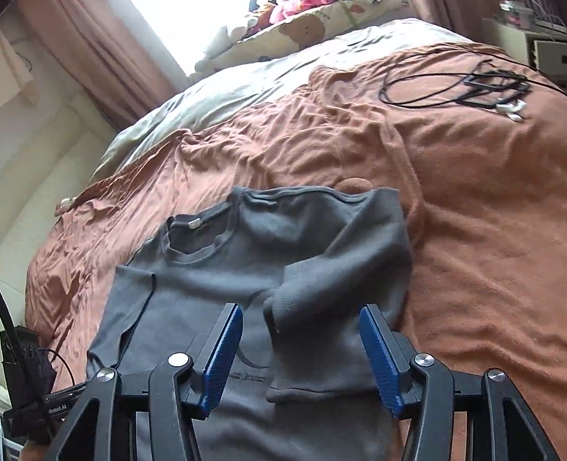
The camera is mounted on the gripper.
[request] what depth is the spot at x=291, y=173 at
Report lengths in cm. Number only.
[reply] 38
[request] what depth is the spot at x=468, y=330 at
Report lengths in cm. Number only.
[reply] 17
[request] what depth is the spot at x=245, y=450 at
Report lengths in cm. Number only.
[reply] 18
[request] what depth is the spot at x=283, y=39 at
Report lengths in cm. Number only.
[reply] 111
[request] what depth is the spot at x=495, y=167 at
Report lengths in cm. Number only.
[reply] 22
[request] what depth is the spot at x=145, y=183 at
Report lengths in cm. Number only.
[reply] 80
